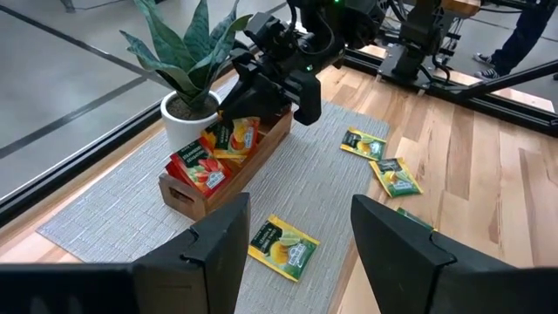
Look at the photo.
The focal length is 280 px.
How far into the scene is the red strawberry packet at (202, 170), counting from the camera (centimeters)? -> Roughly 37.3cm.
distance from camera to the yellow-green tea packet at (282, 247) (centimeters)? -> I'd estimate 36.5cm.
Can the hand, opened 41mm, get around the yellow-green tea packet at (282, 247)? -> no
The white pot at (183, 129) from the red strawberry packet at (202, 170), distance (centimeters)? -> Roughly 8.5cm in a straight line.
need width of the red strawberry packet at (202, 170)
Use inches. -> 2.7in wide.
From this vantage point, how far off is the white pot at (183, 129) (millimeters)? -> The white pot at (183, 129) sits about 418mm away.
